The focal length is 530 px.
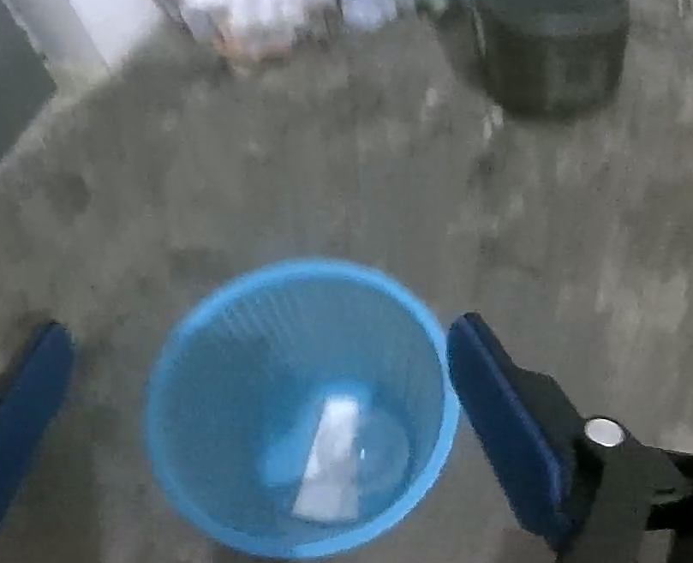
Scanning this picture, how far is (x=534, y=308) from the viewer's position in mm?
654

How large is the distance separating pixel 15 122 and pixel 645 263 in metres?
1.263

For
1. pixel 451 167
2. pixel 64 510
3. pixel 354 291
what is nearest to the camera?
pixel 354 291

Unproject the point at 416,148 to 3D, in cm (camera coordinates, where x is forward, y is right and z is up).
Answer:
(82.7, 11.6, 21.0)

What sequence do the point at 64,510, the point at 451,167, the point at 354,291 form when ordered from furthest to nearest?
the point at 451,167 > the point at 64,510 > the point at 354,291

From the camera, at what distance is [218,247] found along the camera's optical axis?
0.793 m

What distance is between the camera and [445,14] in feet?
3.294

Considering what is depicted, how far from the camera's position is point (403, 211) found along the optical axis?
76.8 cm

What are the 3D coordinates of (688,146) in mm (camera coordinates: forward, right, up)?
(726, 580, 192)

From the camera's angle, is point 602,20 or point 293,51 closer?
point 602,20

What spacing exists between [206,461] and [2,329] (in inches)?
23.30

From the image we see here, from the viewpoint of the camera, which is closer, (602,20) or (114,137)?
(602,20)

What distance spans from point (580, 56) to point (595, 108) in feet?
0.509

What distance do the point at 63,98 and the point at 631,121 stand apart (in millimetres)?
1266

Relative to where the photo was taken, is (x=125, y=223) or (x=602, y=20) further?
(x=125, y=223)

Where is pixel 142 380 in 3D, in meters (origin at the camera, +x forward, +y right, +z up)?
(0.695, -0.280, -0.146)

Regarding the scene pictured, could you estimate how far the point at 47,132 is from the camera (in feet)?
3.454

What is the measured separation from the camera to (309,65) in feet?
3.248

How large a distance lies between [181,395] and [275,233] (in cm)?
41.4

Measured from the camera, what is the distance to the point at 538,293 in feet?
2.170

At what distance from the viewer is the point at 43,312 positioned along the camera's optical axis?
778mm

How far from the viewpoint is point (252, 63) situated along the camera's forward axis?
1015mm

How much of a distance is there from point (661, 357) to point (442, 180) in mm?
416
